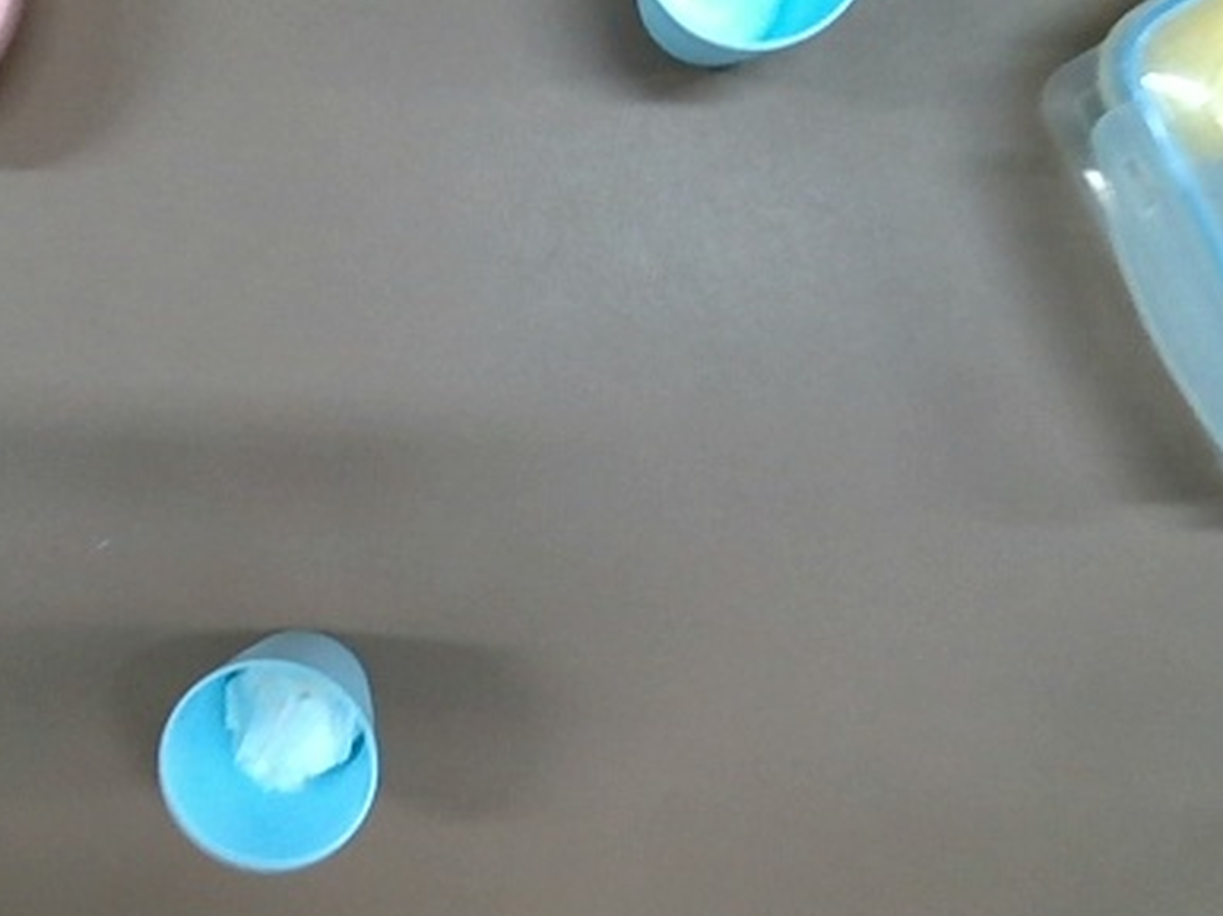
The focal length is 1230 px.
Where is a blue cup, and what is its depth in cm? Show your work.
Position in the image: (255, 825)
Edges: (160, 751), (375, 751)
Span in pixels = 375 - 160 = 215 px
Physical span ≈ 8.2 cm
Distance from the camera = focal length × physical span / span in pixels = 1230 × 8.2 / 215 = 46.9 cm
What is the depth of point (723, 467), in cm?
48.2
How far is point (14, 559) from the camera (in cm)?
49.7
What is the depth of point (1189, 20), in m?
0.38
